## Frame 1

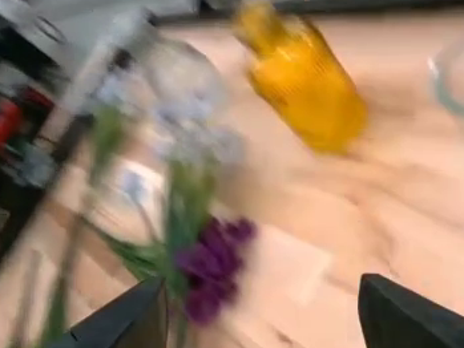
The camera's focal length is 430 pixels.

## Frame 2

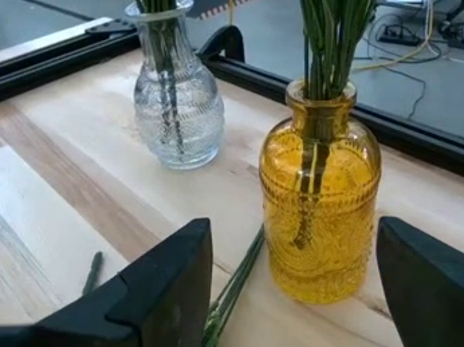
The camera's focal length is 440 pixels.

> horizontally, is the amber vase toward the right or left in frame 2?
Right.
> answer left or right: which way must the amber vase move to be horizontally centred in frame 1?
Left.
